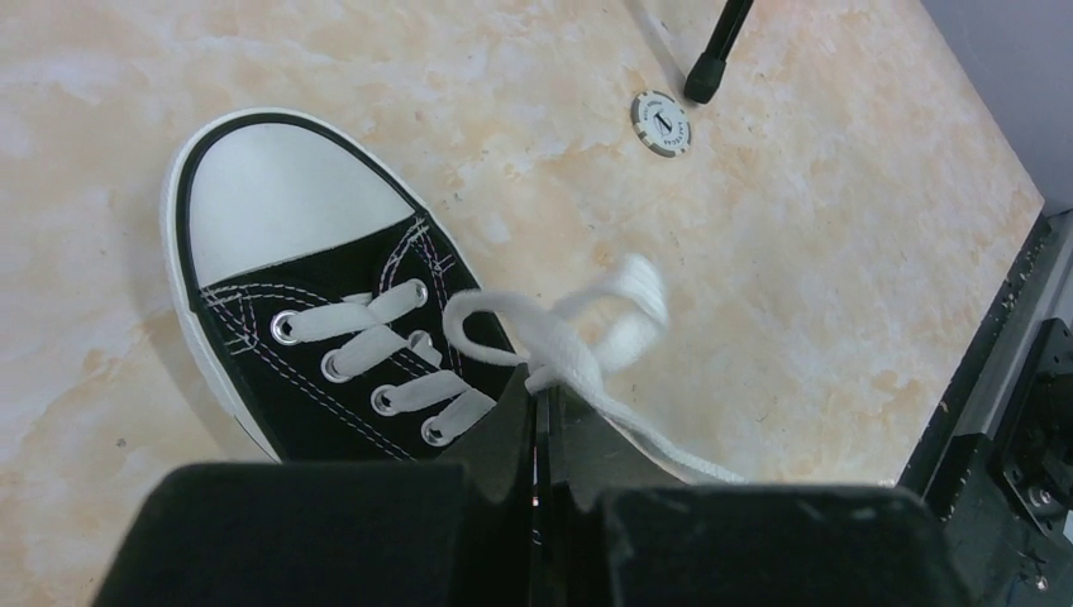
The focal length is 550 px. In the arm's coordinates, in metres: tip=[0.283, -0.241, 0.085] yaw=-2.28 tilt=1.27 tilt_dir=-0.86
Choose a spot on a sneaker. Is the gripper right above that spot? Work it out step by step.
Sneaker: pixel (318, 268)
Where the gripper would land: (462, 413)
Error right in the image ≈ -0.061 m
Error up in the image ≈ 0.031 m
Image right, in the arm's axes = (cos(yaw), sin(yaw)) = (cos(-2.28), sin(-2.28)) = (-0.651, -0.759)
Image up, in the arm's axes = (-sin(yaw), cos(yaw)) = (0.759, -0.651)
Move = error right × image right + error up × image up = -0.061 × (-0.651, -0.759) + 0.031 × (0.759, -0.651) = (0.063, 0.026) m
Goal = tip + move = (0.283, -0.241) + (0.063, 0.026) = (0.346, -0.215) m
Distance to move = √(0.063² + 0.026²) = 0.068 m
Lined up (within 0.02 m)? 0.068 ≥ 0.02, so no
